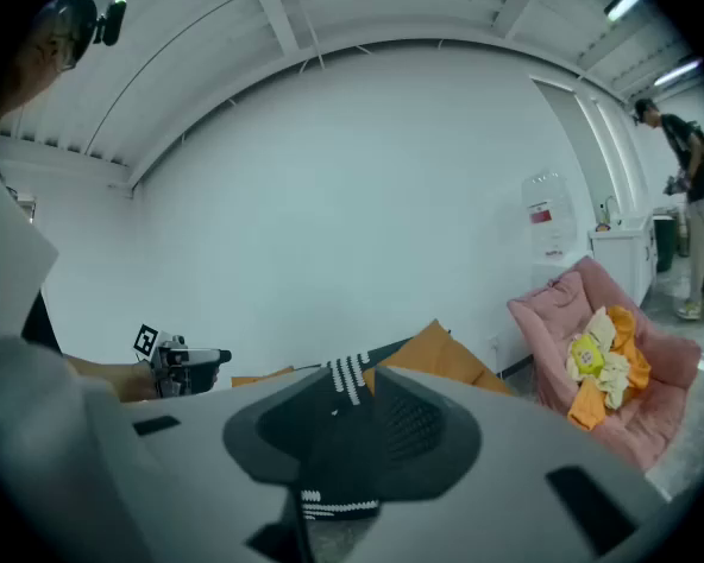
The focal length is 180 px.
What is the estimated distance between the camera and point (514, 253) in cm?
86.7

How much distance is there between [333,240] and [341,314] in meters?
0.407

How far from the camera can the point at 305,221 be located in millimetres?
935

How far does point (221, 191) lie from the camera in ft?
3.154

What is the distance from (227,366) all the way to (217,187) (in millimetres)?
1279

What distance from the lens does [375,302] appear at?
967 millimetres

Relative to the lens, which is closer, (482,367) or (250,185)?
(482,367)

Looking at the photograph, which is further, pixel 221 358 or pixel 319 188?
pixel 319 188

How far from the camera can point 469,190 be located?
2.779ft

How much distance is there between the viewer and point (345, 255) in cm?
94.6

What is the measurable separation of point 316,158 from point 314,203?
27.5 centimetres

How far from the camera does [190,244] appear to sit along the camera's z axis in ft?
3.352

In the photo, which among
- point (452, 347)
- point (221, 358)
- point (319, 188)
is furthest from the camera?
point (319, 188)

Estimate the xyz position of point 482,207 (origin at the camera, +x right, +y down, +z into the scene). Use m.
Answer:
(0.747, -0.427, 0.852)

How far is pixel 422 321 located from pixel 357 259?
507 millimetres

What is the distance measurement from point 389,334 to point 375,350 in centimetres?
12.9

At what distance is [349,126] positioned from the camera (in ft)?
2.786

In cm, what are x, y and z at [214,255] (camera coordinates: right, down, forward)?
(-90.5, -16.8, 101.2)

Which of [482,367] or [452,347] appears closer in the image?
[482,367]

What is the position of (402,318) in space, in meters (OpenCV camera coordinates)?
(0.282, 0.210, 0.970)

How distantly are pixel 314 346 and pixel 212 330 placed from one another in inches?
30.83

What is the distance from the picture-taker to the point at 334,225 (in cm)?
92.8

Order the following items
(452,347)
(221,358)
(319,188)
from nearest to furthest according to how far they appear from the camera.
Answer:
(221,358) → (452,347) → (319,188)
